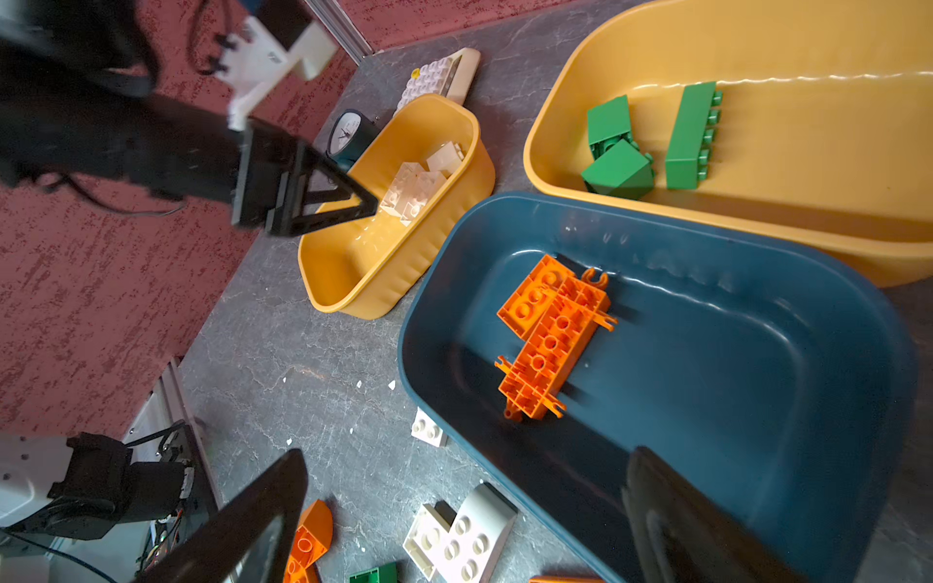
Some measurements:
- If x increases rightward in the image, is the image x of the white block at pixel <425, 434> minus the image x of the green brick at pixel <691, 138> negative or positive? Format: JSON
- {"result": "negative"}
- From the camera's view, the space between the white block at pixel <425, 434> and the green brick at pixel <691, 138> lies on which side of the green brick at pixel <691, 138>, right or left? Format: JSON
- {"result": "left"}
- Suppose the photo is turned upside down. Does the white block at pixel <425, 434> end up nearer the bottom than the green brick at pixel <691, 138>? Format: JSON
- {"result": "no"}
